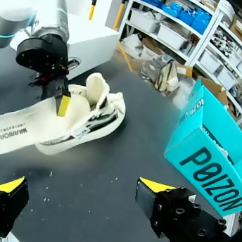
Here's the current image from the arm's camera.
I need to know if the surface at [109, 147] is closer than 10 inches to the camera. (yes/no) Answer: No.
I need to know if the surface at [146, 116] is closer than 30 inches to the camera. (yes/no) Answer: Yes.
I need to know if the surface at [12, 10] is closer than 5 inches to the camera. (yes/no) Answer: No.
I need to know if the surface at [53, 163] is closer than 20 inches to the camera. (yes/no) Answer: Yes.
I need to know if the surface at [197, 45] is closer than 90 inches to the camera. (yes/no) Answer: Yes.
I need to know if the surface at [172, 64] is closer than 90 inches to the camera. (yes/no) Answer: Yes.
